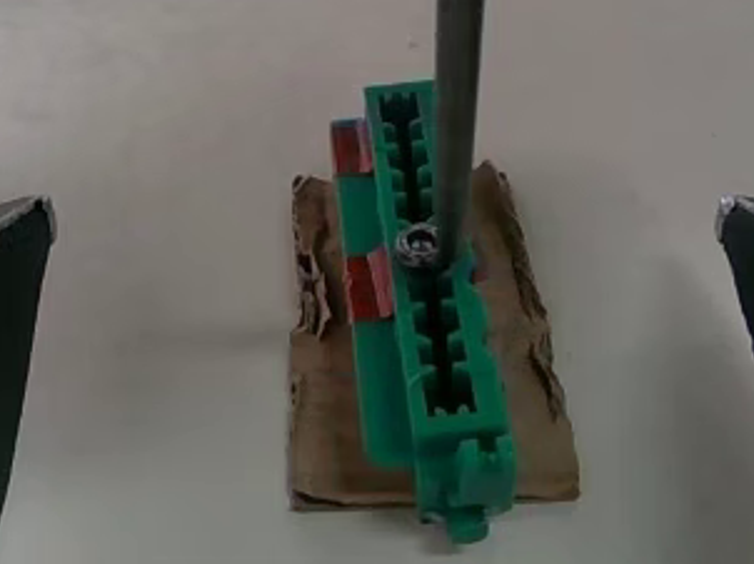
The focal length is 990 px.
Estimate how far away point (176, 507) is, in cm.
9.8
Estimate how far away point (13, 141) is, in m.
0.133
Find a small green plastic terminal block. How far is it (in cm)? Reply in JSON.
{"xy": [430, 395], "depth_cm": 9.2}
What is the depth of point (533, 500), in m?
0.096
